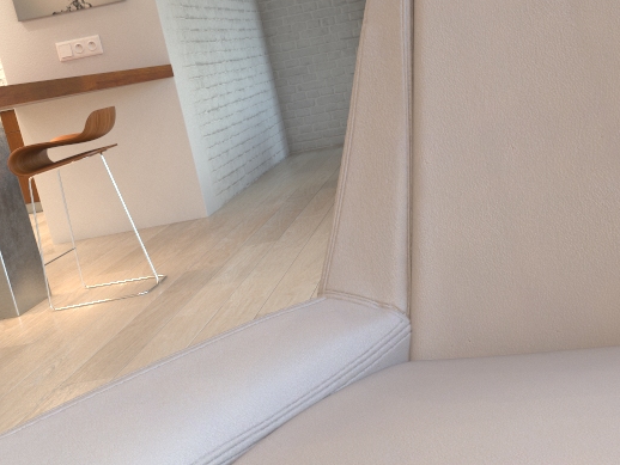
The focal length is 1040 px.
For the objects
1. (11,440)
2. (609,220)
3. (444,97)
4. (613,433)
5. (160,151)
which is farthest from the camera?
(160,151)

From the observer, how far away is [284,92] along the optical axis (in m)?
9.64

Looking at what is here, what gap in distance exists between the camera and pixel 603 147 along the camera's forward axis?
4.23ft

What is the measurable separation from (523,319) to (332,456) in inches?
15.5

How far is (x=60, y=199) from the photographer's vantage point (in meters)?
6.60

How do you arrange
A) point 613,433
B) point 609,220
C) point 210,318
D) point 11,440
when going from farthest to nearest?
point 210,318 > point 609,220 > point 11,440 > point 613,433

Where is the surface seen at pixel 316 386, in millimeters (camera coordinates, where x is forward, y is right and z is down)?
(1257, 8, 187)

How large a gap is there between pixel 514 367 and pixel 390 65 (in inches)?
18.0

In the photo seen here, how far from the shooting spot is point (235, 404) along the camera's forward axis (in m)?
1.17

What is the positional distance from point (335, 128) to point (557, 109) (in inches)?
329

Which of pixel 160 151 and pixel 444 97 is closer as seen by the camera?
pixel 444 97

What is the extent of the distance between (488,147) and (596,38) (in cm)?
19

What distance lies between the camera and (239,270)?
14.8 feet

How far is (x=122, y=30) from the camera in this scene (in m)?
6.36

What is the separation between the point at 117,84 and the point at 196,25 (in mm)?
1934

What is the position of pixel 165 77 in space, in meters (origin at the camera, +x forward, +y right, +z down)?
(6.19, -0.81, -0.87)

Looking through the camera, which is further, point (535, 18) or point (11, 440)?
point (535, 18)

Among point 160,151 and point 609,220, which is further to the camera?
point 160,151

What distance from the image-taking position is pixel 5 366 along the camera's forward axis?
12.0 ft

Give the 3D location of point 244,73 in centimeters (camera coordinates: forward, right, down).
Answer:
(837, -49, -122)

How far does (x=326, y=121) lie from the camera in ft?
31.6

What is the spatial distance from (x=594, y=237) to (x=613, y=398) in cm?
32

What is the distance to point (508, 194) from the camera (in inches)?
52.7
